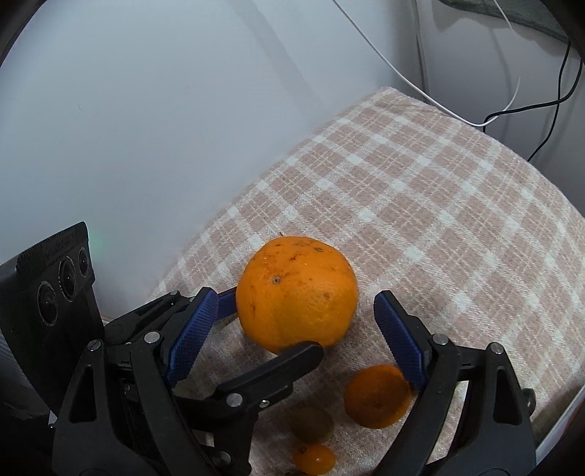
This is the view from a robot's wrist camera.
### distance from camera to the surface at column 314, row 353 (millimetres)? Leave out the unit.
96

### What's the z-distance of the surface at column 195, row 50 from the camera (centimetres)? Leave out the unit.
12.2

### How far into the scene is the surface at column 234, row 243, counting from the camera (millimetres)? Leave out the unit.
200

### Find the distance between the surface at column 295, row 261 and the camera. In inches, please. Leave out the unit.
4.5

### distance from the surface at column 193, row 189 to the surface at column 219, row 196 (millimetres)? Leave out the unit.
31

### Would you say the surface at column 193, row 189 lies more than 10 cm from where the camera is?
Yep.

